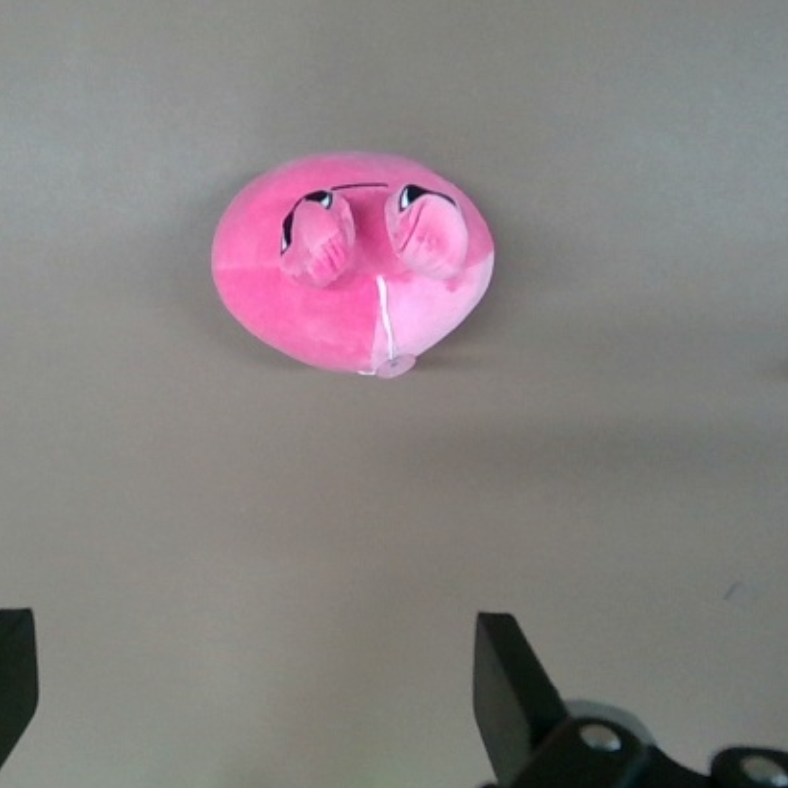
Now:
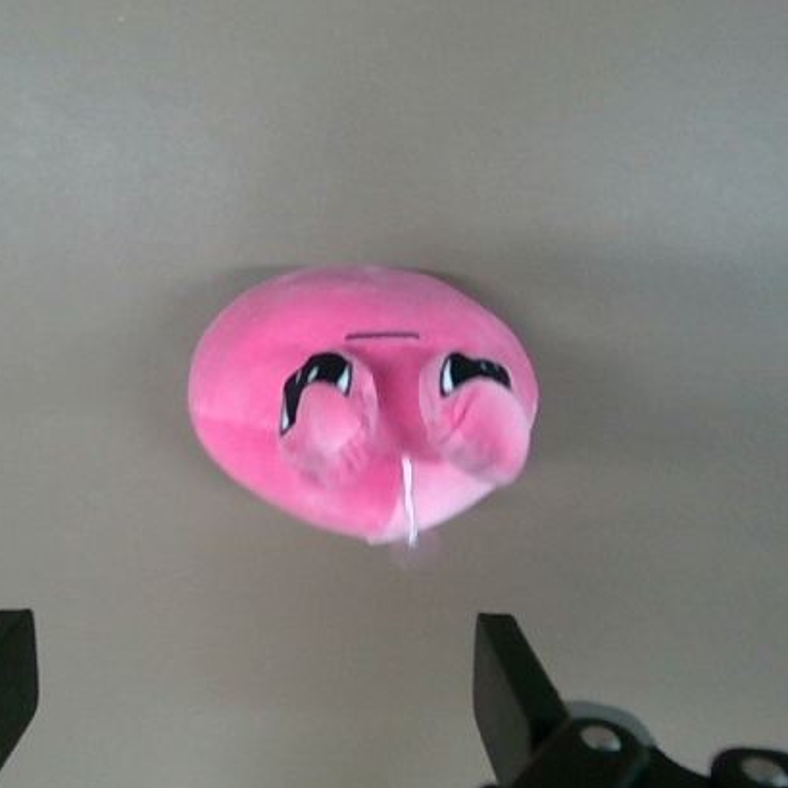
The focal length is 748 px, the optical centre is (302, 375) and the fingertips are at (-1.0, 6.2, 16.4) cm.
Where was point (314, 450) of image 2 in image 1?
[303, 249]
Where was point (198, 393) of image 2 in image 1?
[219, 253]
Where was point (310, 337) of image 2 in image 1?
[303, 190]
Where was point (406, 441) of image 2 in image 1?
[380, 263]
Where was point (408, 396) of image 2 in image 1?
[378, 226]
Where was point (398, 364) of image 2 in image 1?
[371, 204]
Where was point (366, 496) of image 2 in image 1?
[352, 318]
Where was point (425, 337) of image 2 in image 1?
[392, 185]
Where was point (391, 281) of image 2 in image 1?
[368, 154]
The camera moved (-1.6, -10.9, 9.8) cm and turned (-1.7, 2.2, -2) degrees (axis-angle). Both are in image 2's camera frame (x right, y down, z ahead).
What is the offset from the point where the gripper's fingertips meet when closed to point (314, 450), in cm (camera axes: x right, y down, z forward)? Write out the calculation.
Same point in image 1: (303, 249)
Lens distortion: small
Without the rotation = (303, 249) rotated by (1.7, -2.2, 2) degrees = (279, 226)
Parallax in y = 226 - 450 = -224 px
Pixels from centre = 226 - 375 = -149 px
Depth = (focal length × move down - pixels from centre × move ahead) / parallax = (748 × (-10.9) - (-149) × 9.8) / (-224) = (-8153.2 - (-1460.2)) / (-224) = -6693 / (-224) = 29.9 cm
Right of the camera = (x - centre x) × depth / focal length = (314 - 302) × 29.9 / 748 = 0.5 cm
Down from the camera = (y - centre y) × depth / focal length = (450 - 375) × 29.9 / 748 = 3.0 cm
From the fingertips = (right, down, depth) - fingertips = (0.5, 3.0, 29.9) - (-1.0, 6.2, 16.4) = (1.5, -3.2, 13.5) cm
Would the fingertips close on that exact spot? no
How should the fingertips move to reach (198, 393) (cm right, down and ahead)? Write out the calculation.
Same point in image 1: (219, 253)
Lens distortion: small
Without the rotation = (219, 253) rotated by (1.7, -2.2, 2) degrees = (194, 226)
Parallax in y = 226 - 393 = -167 px
Pixels from centre = 226 - 375 = -149 px
Depth = (focal length × move down - pixels from centre × move ahead) / parallax = (748 × (-10.9) - (-149) × 9.8) / (-167) = (-8153.2 - (-1460.2)) / (-167) = -6693 / (-167) = 40.1 cm
Right of the camera = (x - centre x) × depth / focal length = (198 - 302) × 40.1 / 748 = -5.6 cm
Down from the camera = (y - centre y) × depth / focal length = (393 - 375) × 40.1 / 748 = 1.0 cm
From the fingertips = (right, down, depth) - fingertips = (-5.6, 1.0, 40.1) - (-1.0, 6.2, 16.4) = (-4.6, -5.2, 23.7) cm
Would the fingertips close on that exact spot? no
